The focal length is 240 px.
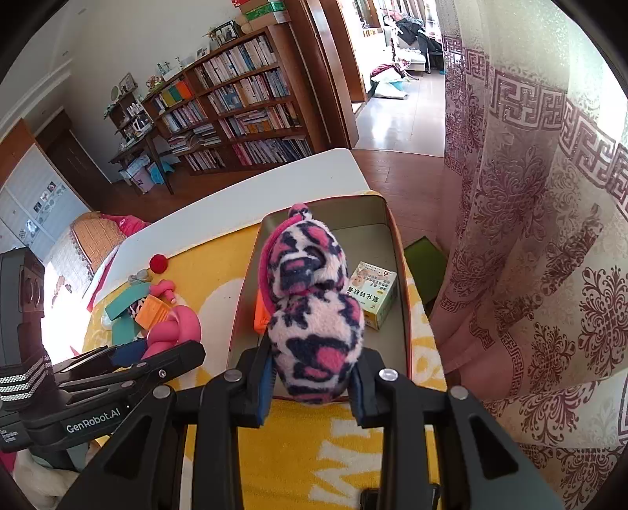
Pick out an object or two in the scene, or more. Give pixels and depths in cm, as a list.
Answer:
- pink leopard-print plush (314, 310): 9.1 cm

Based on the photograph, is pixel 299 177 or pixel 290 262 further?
pixel 299 177

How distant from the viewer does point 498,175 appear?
0.588 ft

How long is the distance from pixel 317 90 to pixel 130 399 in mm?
1746

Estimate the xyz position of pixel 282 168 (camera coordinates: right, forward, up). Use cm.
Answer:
(-6.5, 54.4, 24.0)

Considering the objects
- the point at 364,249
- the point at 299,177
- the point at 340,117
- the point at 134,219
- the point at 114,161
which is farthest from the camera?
the point at 114,161

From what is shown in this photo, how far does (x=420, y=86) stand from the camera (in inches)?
92.46

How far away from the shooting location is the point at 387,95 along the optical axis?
7.300 feet

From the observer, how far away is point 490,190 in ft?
0.660

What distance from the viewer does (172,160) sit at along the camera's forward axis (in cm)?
259.9

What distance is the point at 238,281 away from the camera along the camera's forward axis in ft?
1.203

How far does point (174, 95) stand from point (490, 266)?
245.1 cm

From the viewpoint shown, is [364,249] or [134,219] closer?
[364,249]

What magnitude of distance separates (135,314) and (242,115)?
1710 mm

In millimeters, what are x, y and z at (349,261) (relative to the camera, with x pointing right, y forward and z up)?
(54, 324, 9)

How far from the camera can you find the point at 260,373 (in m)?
0.082

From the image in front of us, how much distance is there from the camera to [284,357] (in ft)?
0.285

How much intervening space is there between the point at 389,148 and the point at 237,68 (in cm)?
127.0
